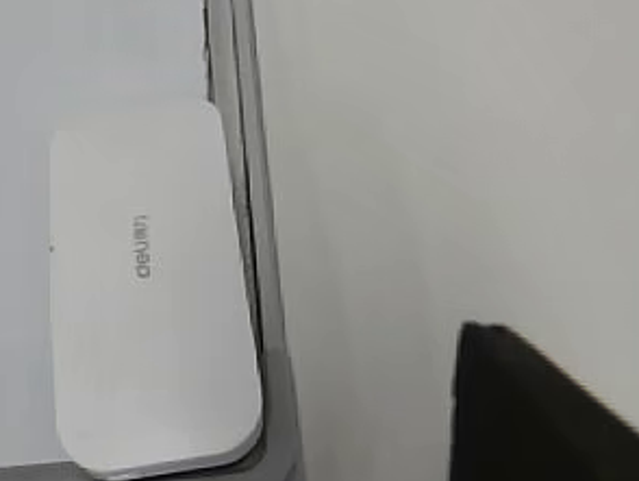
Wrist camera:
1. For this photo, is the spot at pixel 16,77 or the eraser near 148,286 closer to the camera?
eraser near 148,286
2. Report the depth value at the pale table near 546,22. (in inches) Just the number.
16.8
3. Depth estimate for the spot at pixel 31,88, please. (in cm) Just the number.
40.8
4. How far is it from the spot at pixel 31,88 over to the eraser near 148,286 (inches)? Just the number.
4.7
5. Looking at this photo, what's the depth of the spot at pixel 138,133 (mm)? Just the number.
363
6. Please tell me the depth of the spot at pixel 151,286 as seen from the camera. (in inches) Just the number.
13.2
